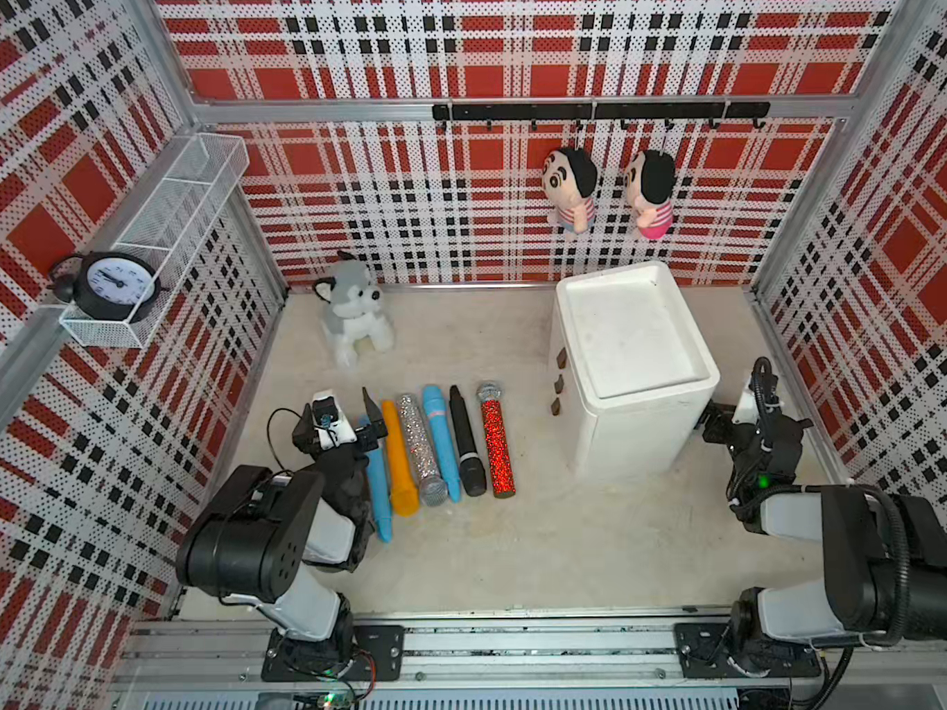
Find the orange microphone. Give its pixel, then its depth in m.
(405, 491), 0.882 m
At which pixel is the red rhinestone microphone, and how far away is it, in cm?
(498, 455), 92.9 cm
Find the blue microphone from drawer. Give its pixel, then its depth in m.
(432, 394), 1.022 m
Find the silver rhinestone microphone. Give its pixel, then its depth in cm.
(432, 490), 86.9 cm
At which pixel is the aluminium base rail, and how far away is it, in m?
(651, 670), 0.741 m
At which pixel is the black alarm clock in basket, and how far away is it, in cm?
(123, 287), 65.3 cm
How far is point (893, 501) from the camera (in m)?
0.51
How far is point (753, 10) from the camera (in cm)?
81.0
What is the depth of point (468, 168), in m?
1.04
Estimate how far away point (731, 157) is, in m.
1.03
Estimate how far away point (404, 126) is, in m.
0.97
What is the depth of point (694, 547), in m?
0.86
